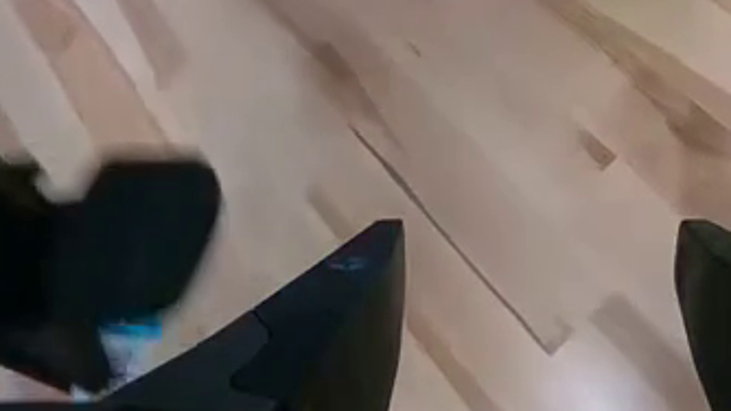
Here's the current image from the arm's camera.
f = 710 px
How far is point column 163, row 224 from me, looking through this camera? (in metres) It's roughly 0.270 meters from the lens.
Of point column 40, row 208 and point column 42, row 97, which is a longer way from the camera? I'd go with point column 42, row 97.
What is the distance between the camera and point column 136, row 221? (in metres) Estimated at 0.271 meters.
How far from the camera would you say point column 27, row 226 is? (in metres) 0.272 meters.
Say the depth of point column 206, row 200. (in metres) It's roughly 0.276 meters from the lens.
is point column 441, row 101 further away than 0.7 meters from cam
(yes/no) No.
